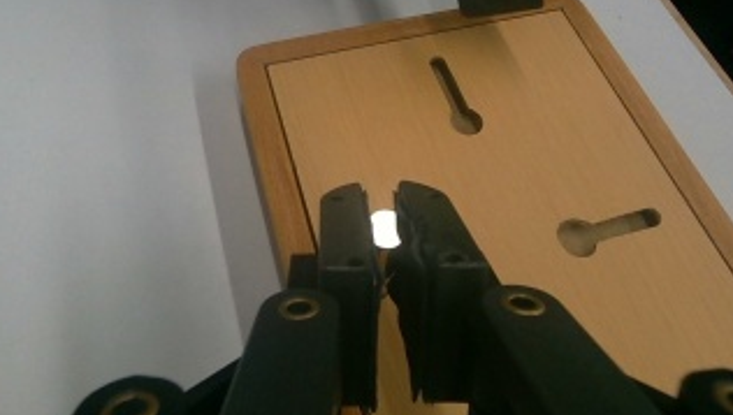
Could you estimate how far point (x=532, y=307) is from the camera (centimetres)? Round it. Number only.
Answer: 7
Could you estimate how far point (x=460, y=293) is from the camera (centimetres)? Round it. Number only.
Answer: 7
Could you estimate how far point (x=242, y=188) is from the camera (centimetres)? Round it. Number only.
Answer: 15
